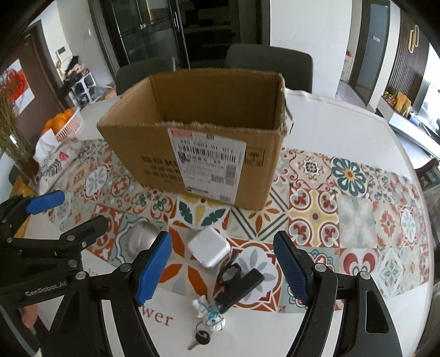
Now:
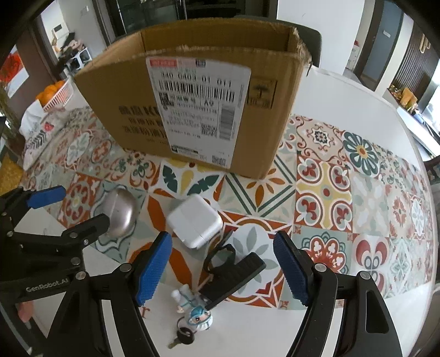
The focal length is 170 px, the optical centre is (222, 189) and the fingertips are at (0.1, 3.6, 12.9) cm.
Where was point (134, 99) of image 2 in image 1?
[156, 153]
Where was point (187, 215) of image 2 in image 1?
[202, 242]
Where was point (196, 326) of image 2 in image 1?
[212, 327]
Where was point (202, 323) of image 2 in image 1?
[217, 324]
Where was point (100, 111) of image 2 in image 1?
[121, 154]
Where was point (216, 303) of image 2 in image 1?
[227, 308]
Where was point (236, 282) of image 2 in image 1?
[242, 291]
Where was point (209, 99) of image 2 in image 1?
[217, 160]
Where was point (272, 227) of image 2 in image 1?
[270, 248]
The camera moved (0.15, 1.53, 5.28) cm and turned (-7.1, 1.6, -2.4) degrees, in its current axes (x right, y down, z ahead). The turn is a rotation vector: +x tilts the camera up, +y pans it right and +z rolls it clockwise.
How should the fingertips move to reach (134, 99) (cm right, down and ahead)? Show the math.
Match in image 1: (156, 153)
Lens distortion: too large to triangulate
Depth by eye ≈ 12.7 cm
Right of the camera ≈ -8.2 cm
Down from the camera ≈ -8.4 cm
From the fingertips = (right, down, depth) - fingertips = (-8.2, -8.4, 12.7) - (0.1, 3.6, 12.9) = (-8.3, -12.0, -0.2) cm
Would closing now pinch that exact spot? no
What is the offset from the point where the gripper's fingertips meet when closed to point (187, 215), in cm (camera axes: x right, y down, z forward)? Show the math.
Match in image 1: (202, 242)
Lens distortion: small
Corrected for the turn = (202, 242) rotated by (7.1, -1.6, 2.4) degrees = (196, 219)
Shift in x = 196 - 187 = 9 px, too small to triangulate
Depth by eye ≈ 16.5 cm
Right of the camera = (x - centre x) · depth / focal length = (187 - 222) · 16.5 / 170 = -3.4 cm
Down from the camera = (y - centre y) · depth / focal length = (215 - 189) · 16.5 / 170 = 2.5 cm
From the fingertips = (right, down, depth) - fingertips = (-3.4, 2.5, 16.5) - (0.1, 3.6, 12.9) = (-3.5, -1.1, 3.6) cm
Would closing now pinch that exact spot? no
